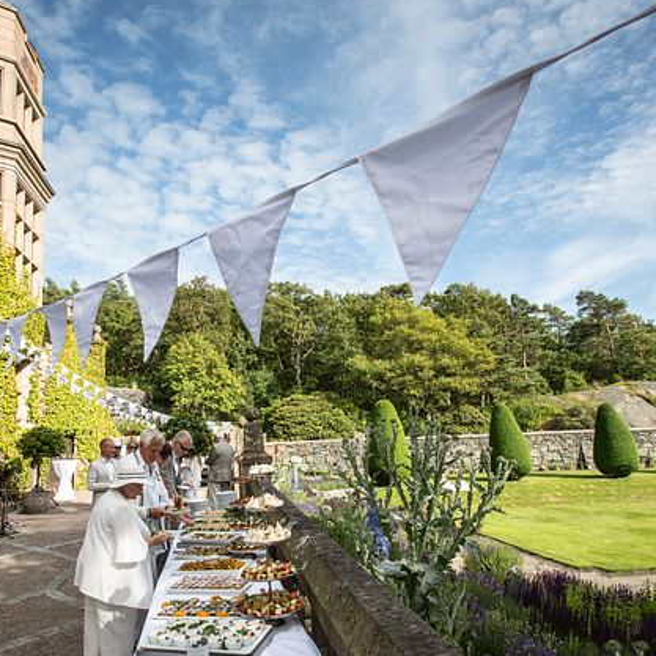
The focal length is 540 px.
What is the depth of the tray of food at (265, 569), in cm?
400.8
